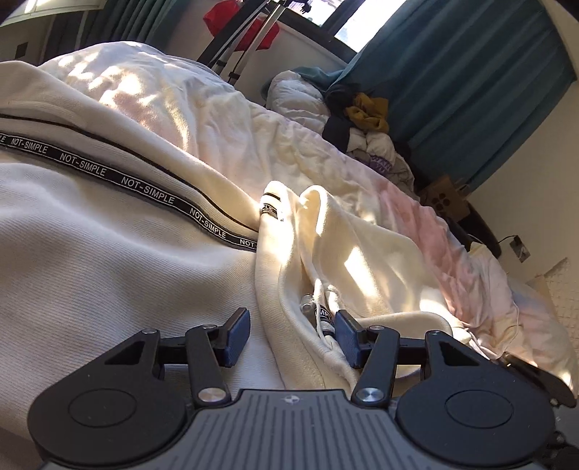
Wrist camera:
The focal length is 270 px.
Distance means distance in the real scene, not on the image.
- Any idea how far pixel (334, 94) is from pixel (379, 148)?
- 32.4cm.
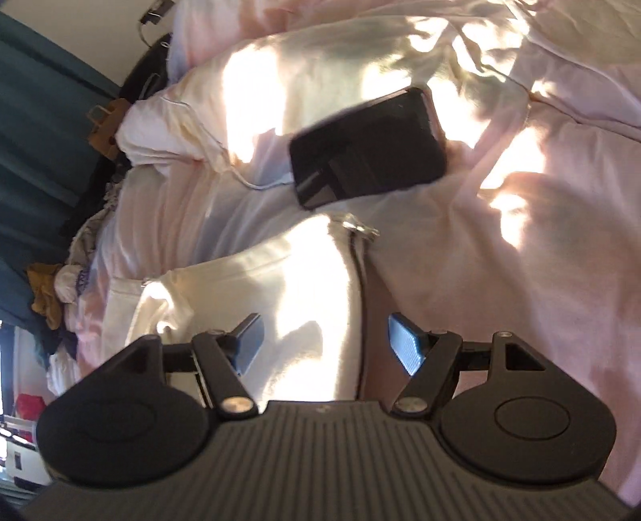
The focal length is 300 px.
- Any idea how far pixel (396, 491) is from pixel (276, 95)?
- 29.1cm.
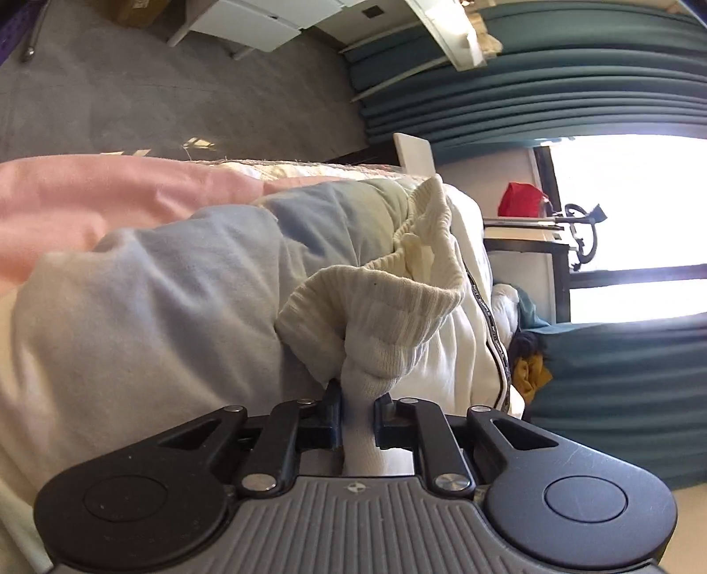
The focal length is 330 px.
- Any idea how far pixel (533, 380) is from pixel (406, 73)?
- 168.9cm.
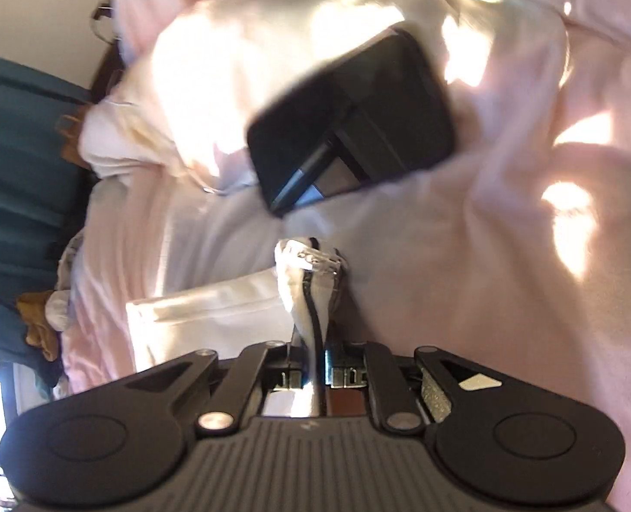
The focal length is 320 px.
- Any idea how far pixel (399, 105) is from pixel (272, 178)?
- 10.1cm.
